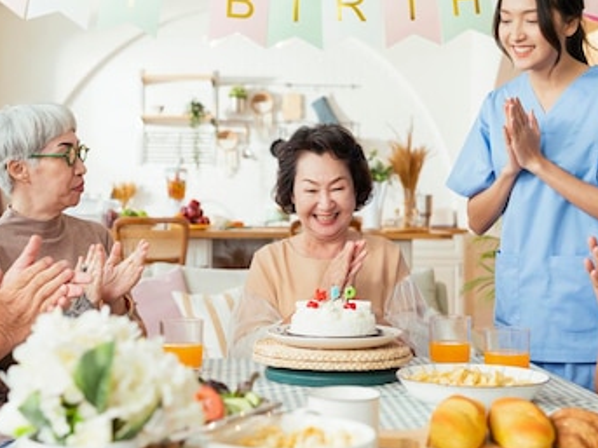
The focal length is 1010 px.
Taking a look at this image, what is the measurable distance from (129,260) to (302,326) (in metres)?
0.39

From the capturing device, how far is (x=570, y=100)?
7.46 ft

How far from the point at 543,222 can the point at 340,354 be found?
0.73 meters

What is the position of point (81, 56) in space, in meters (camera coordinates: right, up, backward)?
(-1.59, 1.22, -7.35)

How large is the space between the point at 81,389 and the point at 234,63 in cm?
665

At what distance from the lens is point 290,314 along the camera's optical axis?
7.66 ft

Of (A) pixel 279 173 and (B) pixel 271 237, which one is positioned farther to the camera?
(B) pixel 271 237

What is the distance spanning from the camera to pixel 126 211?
6255 millimetres

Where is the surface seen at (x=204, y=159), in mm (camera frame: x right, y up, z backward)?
(-695, 478, -7451)

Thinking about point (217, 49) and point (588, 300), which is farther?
point (217, 49)

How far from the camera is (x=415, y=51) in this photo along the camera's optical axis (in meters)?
7.35

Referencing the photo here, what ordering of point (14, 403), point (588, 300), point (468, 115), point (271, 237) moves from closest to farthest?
point (14, 403) < point (588, 300) < point (271, 237) < point (468, 115)

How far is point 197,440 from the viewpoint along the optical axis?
105cm

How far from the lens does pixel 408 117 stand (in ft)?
24.5

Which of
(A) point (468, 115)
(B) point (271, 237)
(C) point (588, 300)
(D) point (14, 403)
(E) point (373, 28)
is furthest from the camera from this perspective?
(A) point (468, 115)

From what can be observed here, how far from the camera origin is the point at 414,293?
2.22 metres

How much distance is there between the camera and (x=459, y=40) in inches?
289

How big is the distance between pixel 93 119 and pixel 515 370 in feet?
20.0

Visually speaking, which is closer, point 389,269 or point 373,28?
point 389,269

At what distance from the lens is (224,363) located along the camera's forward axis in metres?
2.06

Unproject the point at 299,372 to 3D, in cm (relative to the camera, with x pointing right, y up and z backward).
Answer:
(0, -26, -179)

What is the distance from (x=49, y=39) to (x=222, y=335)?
4.79 m

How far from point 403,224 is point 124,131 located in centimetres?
217
